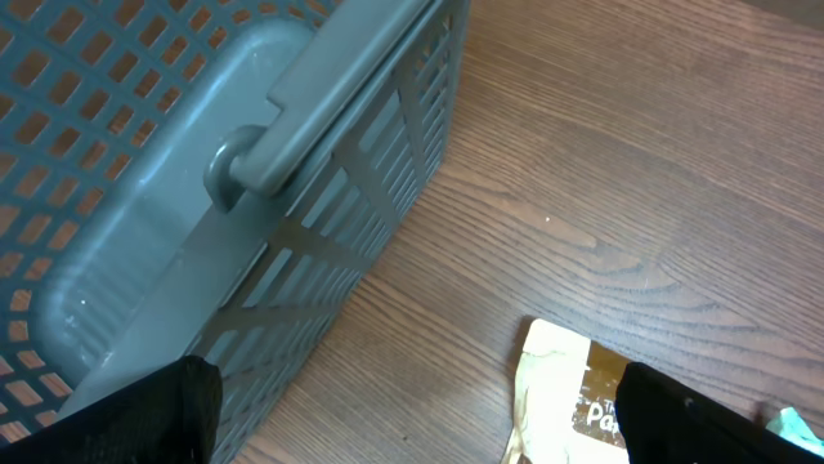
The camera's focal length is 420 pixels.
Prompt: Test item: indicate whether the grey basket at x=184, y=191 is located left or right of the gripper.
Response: left

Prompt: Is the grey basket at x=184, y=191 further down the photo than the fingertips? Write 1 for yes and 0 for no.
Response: 0

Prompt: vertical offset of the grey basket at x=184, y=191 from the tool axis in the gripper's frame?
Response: 6.2 cm down

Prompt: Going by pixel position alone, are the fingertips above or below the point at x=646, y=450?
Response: above

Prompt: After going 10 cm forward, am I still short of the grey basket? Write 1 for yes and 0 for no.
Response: 1

